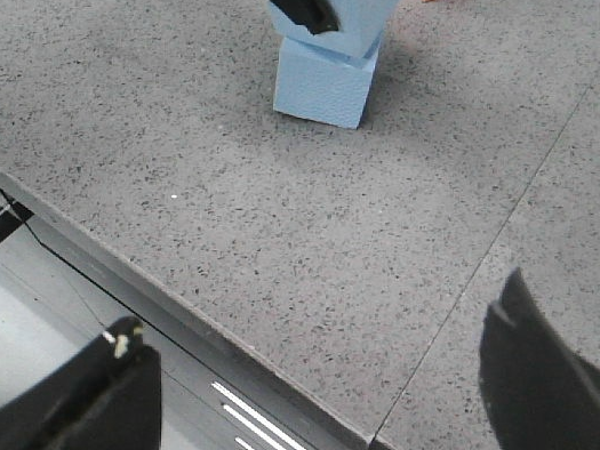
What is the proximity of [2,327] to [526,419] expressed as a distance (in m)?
1.28

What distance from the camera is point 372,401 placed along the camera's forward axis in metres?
0.29

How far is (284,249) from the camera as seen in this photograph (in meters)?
0.34

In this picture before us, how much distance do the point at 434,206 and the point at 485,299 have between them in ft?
0.22

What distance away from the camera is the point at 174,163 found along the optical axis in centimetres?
36.9

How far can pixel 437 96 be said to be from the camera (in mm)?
403

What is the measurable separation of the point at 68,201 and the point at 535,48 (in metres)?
0.36

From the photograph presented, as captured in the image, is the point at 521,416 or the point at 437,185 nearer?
the point at 521,416

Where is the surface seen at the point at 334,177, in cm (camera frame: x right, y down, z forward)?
(2.2, -3.1, 36.4)

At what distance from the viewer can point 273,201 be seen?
1.161ft

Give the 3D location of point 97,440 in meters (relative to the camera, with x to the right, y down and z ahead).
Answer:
(-0.032, 0.034, 0.091)

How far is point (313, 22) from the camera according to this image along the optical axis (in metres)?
0.30

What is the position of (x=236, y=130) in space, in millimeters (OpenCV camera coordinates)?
(-44, -65, 384)

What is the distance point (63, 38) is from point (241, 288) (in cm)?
25.8

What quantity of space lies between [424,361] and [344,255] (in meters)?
0.07

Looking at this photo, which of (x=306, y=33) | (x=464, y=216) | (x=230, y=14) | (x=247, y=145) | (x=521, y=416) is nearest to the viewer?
(x=521, y=416)

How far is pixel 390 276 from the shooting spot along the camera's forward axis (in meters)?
0.33

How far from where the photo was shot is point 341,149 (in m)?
0.38

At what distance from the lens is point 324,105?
372 mm

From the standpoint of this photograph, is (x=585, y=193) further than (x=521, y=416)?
Yes

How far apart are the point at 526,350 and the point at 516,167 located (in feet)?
0.98

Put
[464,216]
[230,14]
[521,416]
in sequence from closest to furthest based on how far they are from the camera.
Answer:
[521,416]
[464,216]
[230,14]

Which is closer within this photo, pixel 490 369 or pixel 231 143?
pixel 490 369
